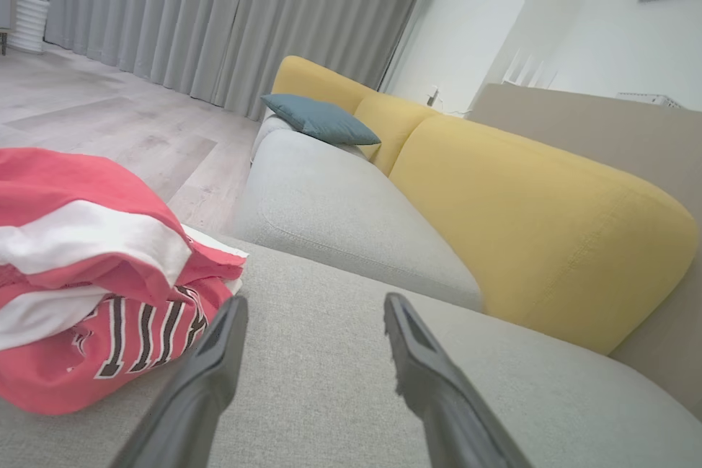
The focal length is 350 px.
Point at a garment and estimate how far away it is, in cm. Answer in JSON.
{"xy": [68, 275], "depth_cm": 15.8}
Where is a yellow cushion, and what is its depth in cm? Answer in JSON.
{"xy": [571, 236], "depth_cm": 68.9}
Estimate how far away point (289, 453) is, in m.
0.24
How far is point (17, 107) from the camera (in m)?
1.54
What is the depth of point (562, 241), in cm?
70.0
